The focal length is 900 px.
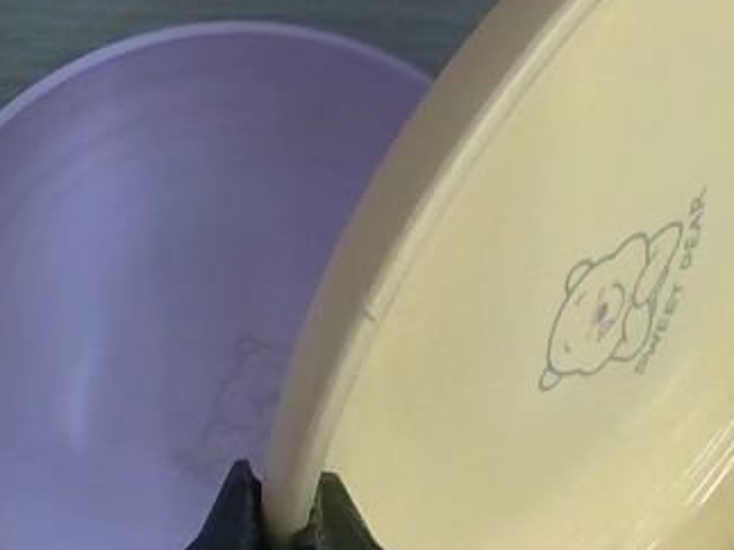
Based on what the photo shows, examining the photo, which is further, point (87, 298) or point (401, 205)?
point (87, 298)

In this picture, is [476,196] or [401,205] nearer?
[401,205]

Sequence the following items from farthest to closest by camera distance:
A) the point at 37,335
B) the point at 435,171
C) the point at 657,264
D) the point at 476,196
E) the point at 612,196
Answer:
the point at 37,335 → the point at 657,264 → the point at 612,196 → the point at 476,196 → the point at 435,171

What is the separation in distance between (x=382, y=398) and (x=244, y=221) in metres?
0.120

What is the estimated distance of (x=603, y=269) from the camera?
0.579ft

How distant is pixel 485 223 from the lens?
14.9cm

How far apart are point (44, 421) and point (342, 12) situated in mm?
152

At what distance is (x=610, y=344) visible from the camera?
0.627 feet

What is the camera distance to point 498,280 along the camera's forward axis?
0.518 ft

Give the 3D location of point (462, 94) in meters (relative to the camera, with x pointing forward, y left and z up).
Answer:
(0.107, -0.011, 0.020)

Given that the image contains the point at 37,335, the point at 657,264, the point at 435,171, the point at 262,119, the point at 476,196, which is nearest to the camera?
the point at 435,171

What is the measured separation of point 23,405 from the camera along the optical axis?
229 millimetres

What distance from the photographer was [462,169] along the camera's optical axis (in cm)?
10.4

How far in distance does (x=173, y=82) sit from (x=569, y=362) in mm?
124

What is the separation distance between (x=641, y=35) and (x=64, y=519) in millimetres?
180

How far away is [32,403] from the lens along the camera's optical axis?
0.230 m

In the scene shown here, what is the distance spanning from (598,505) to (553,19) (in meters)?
0.143

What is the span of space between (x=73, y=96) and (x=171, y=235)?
0.046 metres

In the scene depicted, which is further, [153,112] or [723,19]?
[153,112]

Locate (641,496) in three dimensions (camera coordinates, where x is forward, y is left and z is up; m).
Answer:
(0.219, -0.068, -0.055)

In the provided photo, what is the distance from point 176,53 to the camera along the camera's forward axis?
23.0cm

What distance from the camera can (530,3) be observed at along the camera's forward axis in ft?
0.352

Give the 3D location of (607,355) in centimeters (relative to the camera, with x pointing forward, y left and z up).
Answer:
(19.2, -5.1, -1.7)
